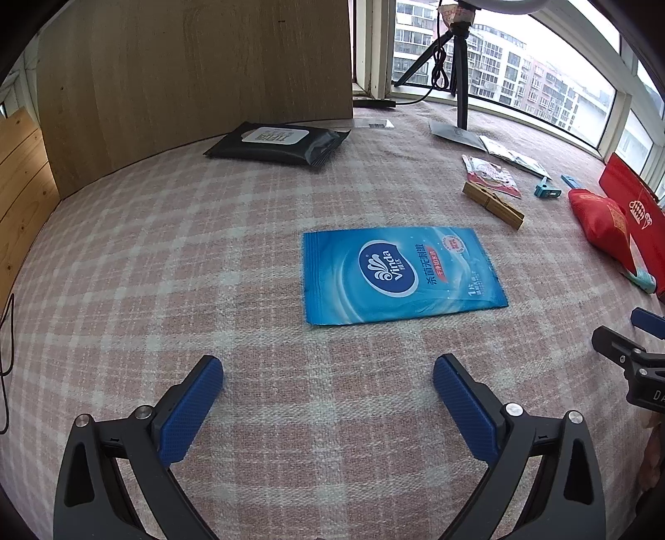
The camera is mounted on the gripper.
### Point to the wooden clothespin, then give the depth in cm.
(493, 204), 17.3 centimetres

### How far away from the viewer does the flat blue wet-wipe sachet seen at (398, 273) sit in cm?
Around 14.1 centimetres.

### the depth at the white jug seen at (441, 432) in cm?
Not in view.

### Need to know the nearer one: the spot at (309, 250) or the spot at (378, 348).
The spot at (378, 348).

### How far is the spot at (366, 181) from me, looking through this camera in cm?
Around 19.8 centimetres.

